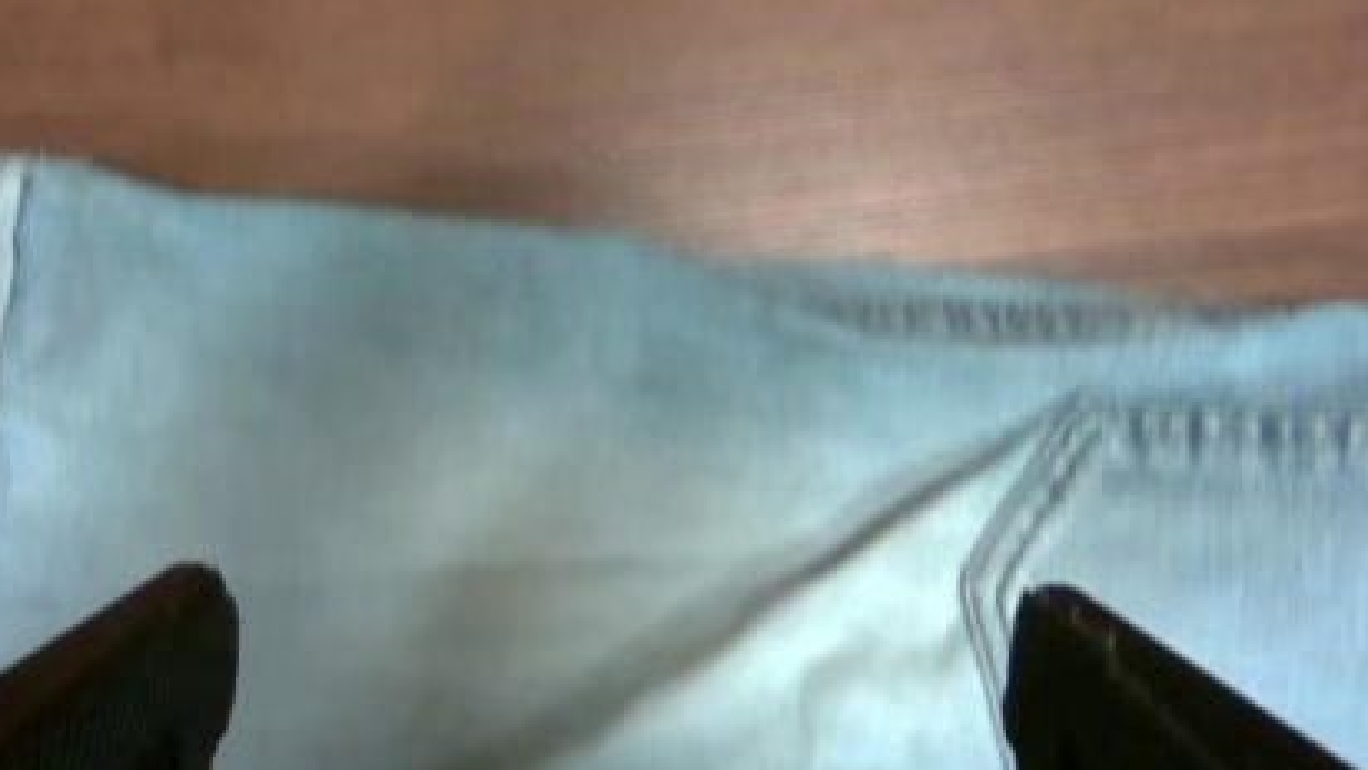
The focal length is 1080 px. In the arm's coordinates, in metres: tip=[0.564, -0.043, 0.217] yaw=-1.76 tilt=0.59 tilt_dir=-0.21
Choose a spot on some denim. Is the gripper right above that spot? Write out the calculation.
Denim: pixel (629, 502)
Going straight down, the gripper lands at: (608, 460)
Error right in the image ≈ 0.006 m
Error up in the image ≈ -0.012 m
Image right, in the arm's axes = (cos(yaw), sin(yaw)) = (cos(-1.76), sin(-1.76)) = (-0.188, -0.982)
Image up, in the arm's axes = (-sin(yaw), cos(yaw)) = (0.982, -0.188)
Move = error right × image right + error up × image up = 0.006 × (-0.188, -0.982) + (-0.012) × (0.982, -0.188) = (-0.013, -0.004) m
New position = tip + move = (0.564, -0.043) + (-0.013, -0.004) = (0.551, -0.047) m
Length of the move = √((-0.013)² + (-0.004)²) = 0.014 m
Lined up (within 0.02 m)? 0.014 < 0.02, so yes
